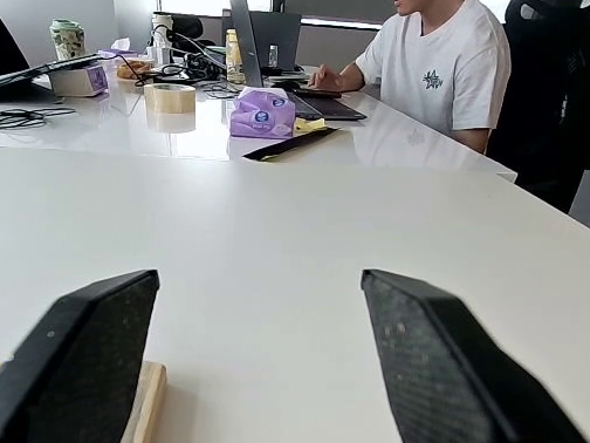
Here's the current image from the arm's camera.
From the viewpoint of this photo, pixel (459, 36) is 91.9 cm away.
In the depth comparison of pixel (237, 325) and pixel (441, 31), the closer one is pixel (237, 325).
Depth-wise, of pixel (302, 133) and pixel (155, 290), the nearer is pixel (155, 290).
Pixel (212, 355) is at a depth of 19.3 cm.
The image puts pixel (314, 133) at a depth of 65.4 cm.
Taking depth into account, pixel (314, 133) and pixel (212, 355) are 52.2 cm apart.
